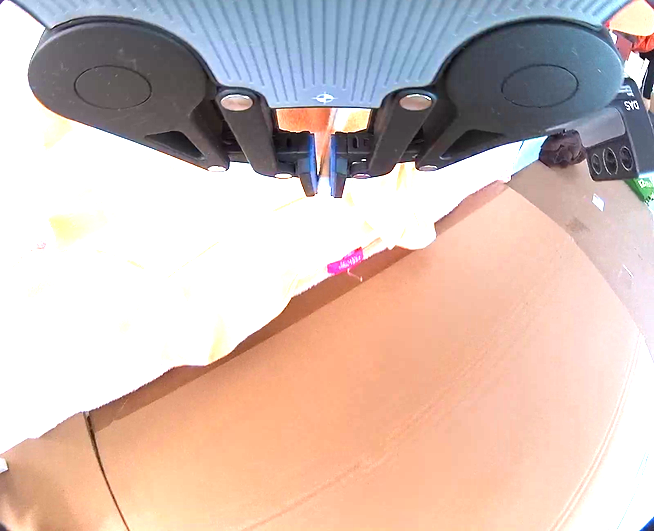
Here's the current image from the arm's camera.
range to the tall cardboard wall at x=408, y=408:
9.0 inches.
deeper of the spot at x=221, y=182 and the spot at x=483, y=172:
The spot at x=483, y=172.
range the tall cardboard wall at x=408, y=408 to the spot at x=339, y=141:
8.7 inches.
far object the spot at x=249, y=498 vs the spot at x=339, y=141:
The spot at x=249, y=498.
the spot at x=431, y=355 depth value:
10.2 inches.
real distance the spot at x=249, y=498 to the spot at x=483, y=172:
19.5 inches.
